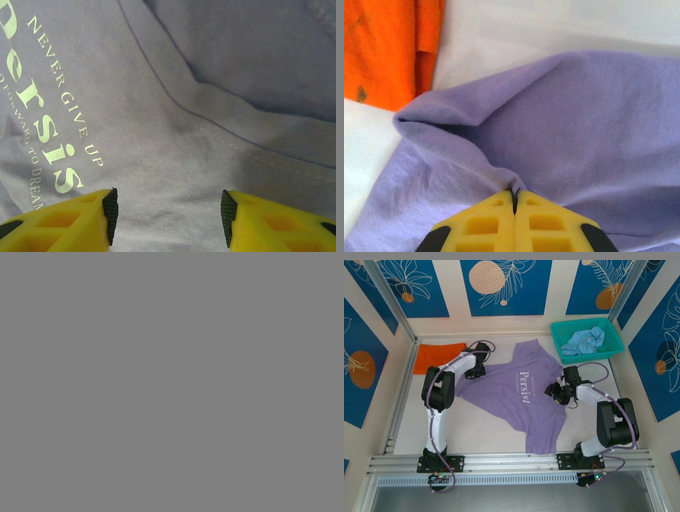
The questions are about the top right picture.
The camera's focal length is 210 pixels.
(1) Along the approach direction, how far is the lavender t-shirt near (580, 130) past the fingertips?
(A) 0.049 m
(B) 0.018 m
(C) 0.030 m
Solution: B
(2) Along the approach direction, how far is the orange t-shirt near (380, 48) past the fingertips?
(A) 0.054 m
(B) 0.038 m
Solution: B
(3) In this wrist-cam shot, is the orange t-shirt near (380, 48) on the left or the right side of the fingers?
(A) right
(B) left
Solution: B
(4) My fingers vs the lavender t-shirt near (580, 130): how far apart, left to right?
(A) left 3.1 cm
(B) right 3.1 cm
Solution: B
